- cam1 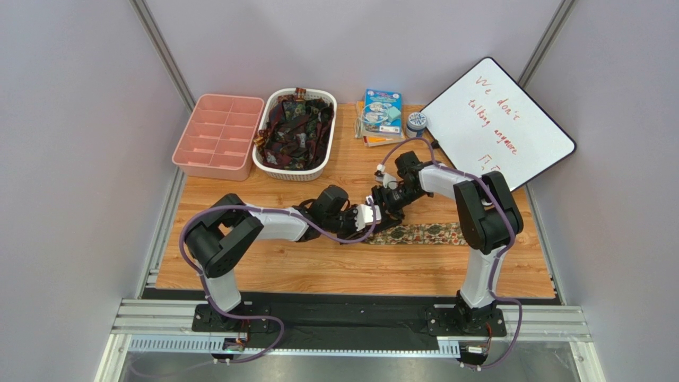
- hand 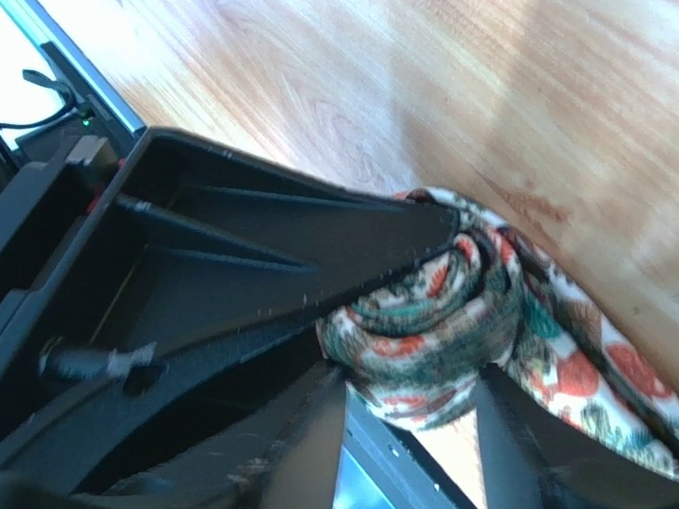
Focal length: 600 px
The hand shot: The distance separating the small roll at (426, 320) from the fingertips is 0.016 metres.
